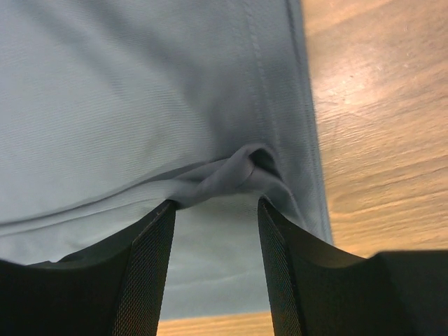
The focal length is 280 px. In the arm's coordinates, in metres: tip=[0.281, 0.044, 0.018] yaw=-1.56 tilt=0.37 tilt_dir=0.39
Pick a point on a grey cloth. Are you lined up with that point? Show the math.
Grey cloth: at (138, 103)
Spot straight below the gripper: (216, 199)
Error right in the picture ~ -0.035 m
Error up in the picture ~ 0.053 m
Picture right, in the arm's axes = (cos(yaw), sin(yaw)) = (cos(-1.56), sin(-1.56)) = (0.011, -1.000)
Picture up, in the arm's axes = (-sin(yaw), cos(yaw)) = (1.000, 0.011)
Move = error right * picture right + error up * picture up = -0.035 * (0.011, -1.000) + 0.053 * (1.000, 0.011) = (0.053, 0.036) m
New position = tip + move = (0.281, 0.044) + (0.053, 0.036) = (0.334, 0.080) m
Distance to move = sqrt(0.053**2 + 0.036**2) = 0.064 m
Lined up (within 0.02 m)? 0.064 >= 0.02, so no
